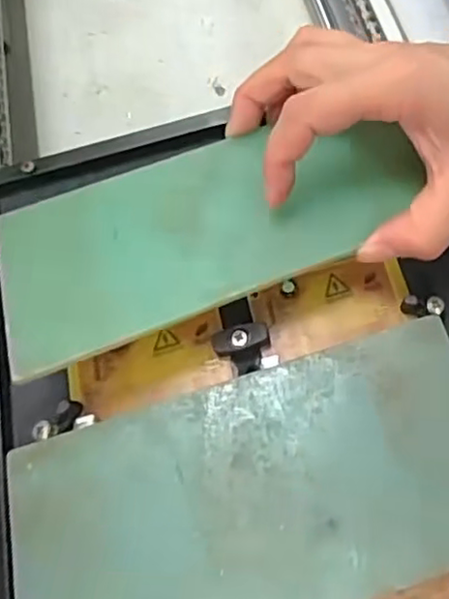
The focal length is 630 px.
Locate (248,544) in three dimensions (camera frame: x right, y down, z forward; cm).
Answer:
(1.1, 8.8, 26.8)

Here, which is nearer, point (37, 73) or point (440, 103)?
point (440, 103)

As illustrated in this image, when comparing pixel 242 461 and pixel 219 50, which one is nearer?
pixel 242 461

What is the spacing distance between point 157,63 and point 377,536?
0.37 metres

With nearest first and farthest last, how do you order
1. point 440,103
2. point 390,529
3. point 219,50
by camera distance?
point 440,103
point 390,529
point 219,50

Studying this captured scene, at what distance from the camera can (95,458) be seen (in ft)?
0.95

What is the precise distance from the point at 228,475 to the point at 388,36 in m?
0.25

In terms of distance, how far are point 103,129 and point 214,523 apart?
306 mm

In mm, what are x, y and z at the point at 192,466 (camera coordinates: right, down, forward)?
(-11, 63, 281)

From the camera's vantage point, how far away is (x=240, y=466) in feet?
0.91

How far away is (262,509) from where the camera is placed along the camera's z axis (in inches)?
10.66

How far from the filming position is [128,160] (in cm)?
33.8

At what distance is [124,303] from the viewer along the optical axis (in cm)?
27.1

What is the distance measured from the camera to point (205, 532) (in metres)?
0.27

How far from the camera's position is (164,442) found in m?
0.29

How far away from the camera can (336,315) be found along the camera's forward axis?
29.9 cm

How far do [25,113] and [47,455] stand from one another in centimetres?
28.8

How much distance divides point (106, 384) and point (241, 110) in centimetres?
13.8

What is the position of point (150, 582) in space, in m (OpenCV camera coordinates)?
(-0.024, 0.099, 0.269)

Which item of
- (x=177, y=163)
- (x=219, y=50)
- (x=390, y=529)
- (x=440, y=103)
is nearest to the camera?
(x=440, y=103)

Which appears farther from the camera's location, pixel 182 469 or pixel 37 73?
pixel 37 73

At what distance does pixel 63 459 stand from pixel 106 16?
1.194 ft

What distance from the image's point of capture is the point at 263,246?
0.28 meters
